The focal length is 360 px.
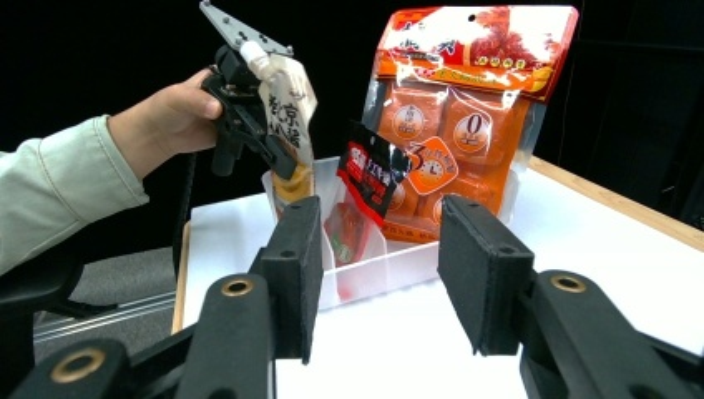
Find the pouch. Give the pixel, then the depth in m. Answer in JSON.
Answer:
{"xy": [291, 107], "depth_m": 0.298}

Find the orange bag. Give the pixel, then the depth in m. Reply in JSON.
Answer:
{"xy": [464, 100], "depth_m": 0.357}

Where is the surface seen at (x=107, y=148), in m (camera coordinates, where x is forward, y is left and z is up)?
(0.357, 0.244, 0.050)

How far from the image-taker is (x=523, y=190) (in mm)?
508

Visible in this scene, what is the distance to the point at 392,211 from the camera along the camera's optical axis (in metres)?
0.390

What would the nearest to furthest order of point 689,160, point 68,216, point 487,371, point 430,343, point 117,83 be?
point 487,371, point 430,343, point 68,216, point 117,83, point 689,160

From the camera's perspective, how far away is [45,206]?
1.130 feet

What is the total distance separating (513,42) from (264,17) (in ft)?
2.956

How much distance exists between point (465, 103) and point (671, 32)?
4.271ft

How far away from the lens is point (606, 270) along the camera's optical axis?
0.354 meters

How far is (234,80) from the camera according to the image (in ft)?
1.135

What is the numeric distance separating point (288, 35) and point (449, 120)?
34.95 inches

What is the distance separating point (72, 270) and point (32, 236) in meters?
0.049

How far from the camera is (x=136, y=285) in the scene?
4.649ft

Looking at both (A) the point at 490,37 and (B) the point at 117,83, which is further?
(B) the point at 117,83

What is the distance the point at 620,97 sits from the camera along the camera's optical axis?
1385 mm

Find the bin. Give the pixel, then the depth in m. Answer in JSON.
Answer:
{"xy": [399, 263], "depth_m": 0.323}

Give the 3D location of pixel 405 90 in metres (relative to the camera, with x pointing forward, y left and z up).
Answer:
(0.386, -0.058, 0.116)

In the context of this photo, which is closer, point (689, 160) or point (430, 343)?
point (430, 343)

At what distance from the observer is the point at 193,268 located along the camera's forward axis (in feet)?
1.318
